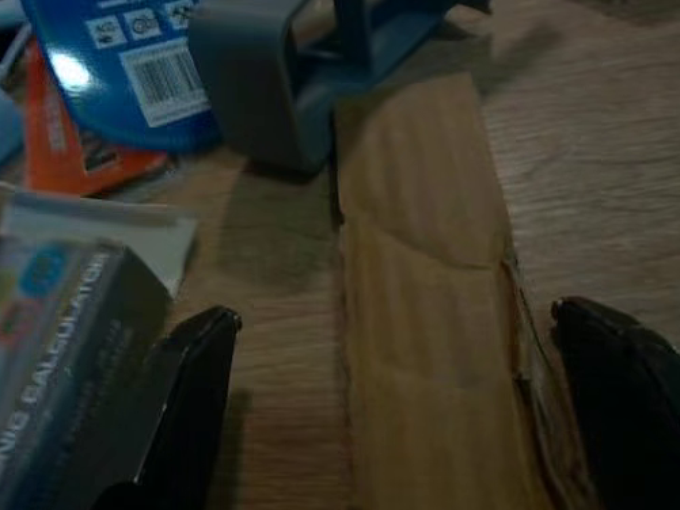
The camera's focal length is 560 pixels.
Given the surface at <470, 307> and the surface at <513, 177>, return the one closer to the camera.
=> surface at <470, 307>
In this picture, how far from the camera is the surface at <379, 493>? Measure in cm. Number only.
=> 9.2
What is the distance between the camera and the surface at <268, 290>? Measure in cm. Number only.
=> 13.4
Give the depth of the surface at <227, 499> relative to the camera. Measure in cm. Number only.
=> 10.8
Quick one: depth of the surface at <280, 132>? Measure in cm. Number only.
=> 14.3
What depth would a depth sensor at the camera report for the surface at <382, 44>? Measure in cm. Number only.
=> 16.9
